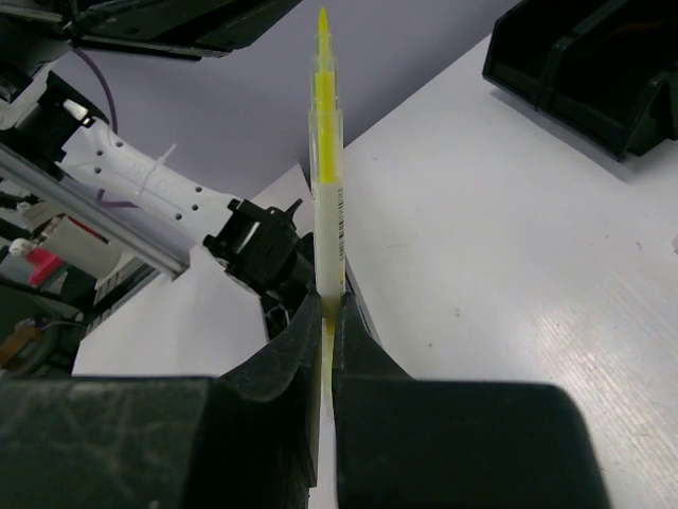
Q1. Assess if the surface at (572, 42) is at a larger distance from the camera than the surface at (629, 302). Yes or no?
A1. yes

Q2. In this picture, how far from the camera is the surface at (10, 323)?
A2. 2145 mm or so.

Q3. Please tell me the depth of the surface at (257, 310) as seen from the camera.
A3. Depth: 573 mm.

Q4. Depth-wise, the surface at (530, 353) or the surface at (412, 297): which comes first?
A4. It looks like the surface at (530, 353) is nearer.

